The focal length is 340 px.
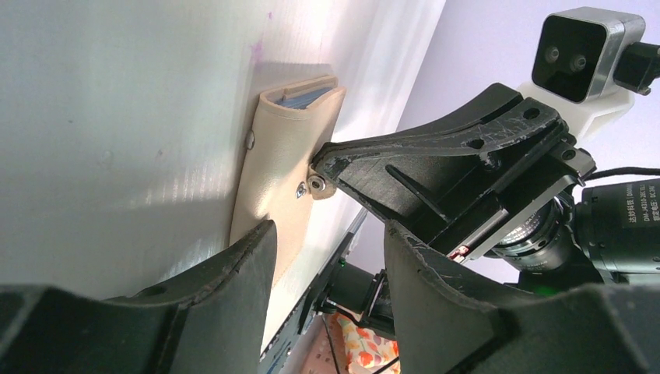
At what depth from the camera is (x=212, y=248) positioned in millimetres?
128

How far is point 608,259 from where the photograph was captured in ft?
0.664

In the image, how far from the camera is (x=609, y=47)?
0.163 meters

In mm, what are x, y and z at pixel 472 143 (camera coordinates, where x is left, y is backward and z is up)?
(-73, -172, 23)

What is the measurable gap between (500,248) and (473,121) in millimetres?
89

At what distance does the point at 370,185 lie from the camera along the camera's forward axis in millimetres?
178

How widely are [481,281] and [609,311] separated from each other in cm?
5.0

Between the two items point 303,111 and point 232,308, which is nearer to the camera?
point 232,308

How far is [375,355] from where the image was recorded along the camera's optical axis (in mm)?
671

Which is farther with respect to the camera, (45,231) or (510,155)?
(510,155)

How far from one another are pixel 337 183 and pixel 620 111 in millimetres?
158

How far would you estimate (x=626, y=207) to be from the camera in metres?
0.196

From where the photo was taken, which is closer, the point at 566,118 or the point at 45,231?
the point at 45,231

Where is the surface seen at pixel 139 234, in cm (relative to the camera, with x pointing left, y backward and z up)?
(5.0, -8.6, -1.2)

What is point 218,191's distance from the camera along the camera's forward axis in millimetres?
115

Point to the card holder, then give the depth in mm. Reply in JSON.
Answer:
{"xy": [284, 156], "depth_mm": 131}

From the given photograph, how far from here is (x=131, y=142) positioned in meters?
0.072

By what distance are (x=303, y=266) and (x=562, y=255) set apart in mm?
214
